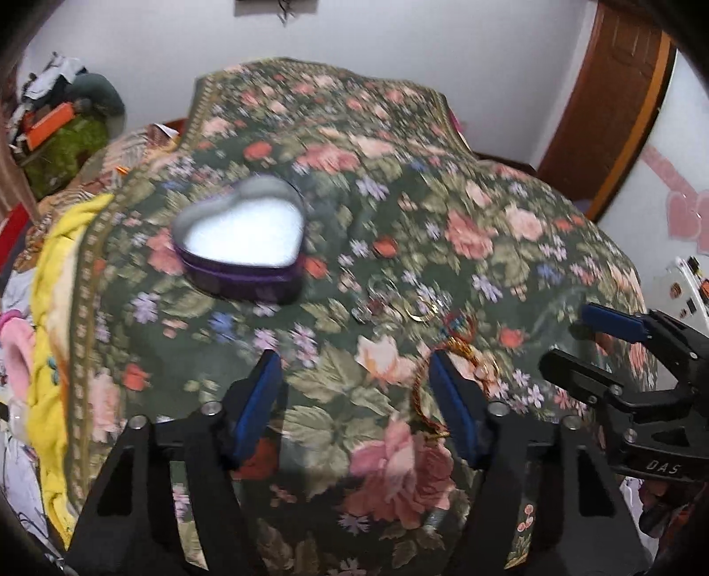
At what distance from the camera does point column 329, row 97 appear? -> 561 millimetres
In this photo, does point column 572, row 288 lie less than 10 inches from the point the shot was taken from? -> yes
